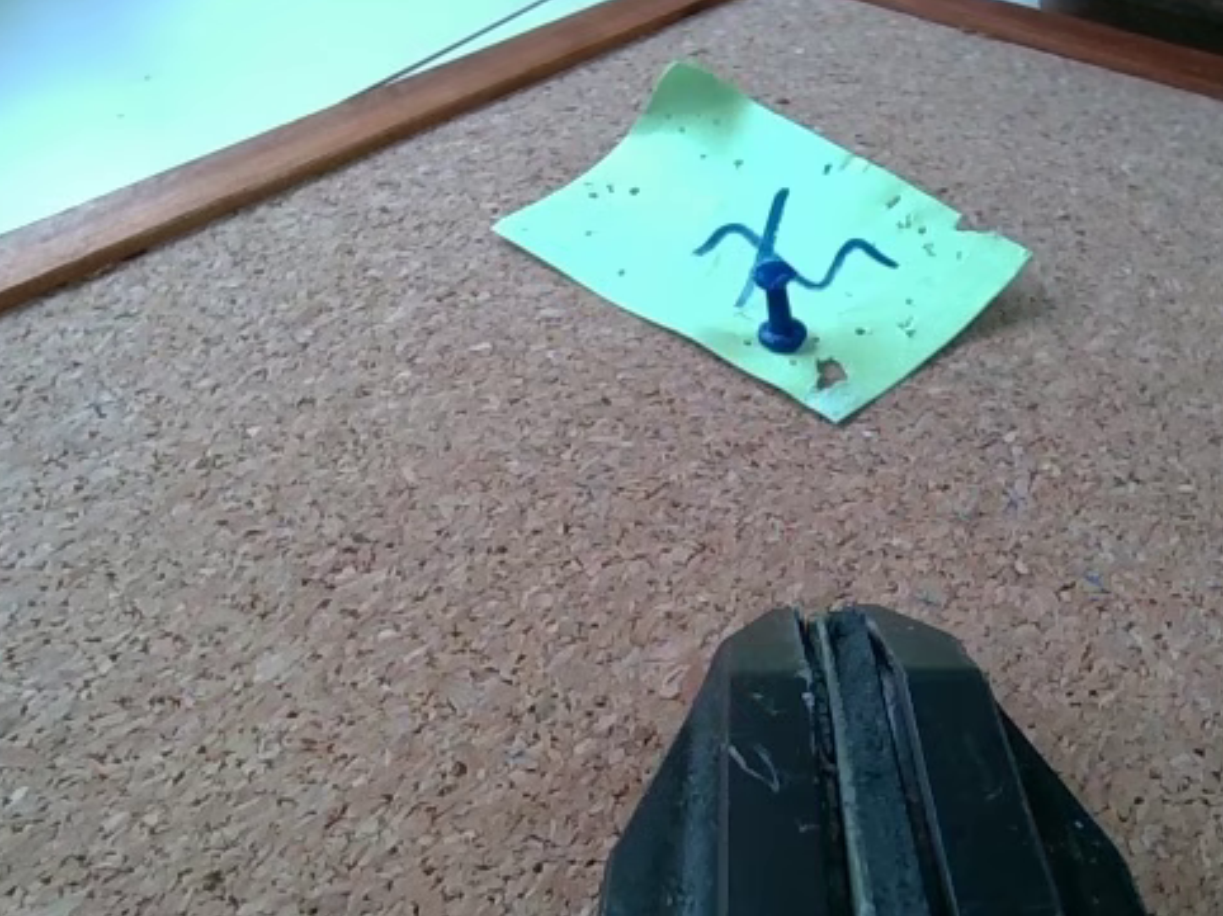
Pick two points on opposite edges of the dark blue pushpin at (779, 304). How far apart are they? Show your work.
Actual size ≈ 1.4 cm
Opposite edges: (776, 258), (784, 354)
Size in pixels = √((784 − 776)² + (354 − 258)²) = 96 px
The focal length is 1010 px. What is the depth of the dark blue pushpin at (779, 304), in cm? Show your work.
Distance = focal length × actual size / size in pixels = 1010 × 1.4 / 96 = 14.7 cm
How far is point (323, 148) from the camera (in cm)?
19.1
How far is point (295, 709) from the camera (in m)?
0.107
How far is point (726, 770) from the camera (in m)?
0.073
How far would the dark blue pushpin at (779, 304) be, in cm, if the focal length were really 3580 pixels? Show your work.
Distance = focal length × actual size / size in pixels = 3580 × 1.4 / 96 = 52.2 cm
